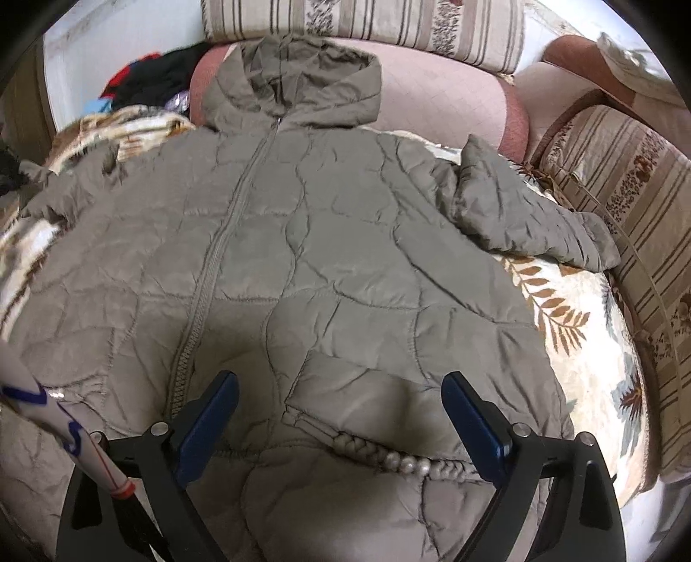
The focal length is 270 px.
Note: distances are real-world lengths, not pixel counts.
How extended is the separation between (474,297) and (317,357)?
0.150m

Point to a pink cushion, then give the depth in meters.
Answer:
(432, 91), 0.403 meters

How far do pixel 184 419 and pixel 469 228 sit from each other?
0.935 ft

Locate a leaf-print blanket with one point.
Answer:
[575, 329]

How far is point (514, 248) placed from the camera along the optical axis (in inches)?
10.70

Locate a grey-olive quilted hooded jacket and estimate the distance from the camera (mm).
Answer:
[302, 242], 217 mm

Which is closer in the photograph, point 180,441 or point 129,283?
point 180,441

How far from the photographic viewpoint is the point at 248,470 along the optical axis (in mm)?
129

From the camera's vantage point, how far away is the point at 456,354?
191mm

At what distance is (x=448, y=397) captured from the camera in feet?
0.353

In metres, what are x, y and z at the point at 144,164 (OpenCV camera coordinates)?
(-0.261, -0.174, 0.243)

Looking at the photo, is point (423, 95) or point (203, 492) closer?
point (203, 492)

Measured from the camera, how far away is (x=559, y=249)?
0.288 metres

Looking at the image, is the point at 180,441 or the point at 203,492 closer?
the point at 180,441

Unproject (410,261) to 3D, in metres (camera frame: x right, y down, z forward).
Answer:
(0.056, -0.030, 0.215)

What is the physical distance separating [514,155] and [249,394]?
2.338ft

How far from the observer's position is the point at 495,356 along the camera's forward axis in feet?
0.632

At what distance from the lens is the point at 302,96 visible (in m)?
0.354

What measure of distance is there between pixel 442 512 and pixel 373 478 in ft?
0.184

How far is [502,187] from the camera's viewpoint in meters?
0.276
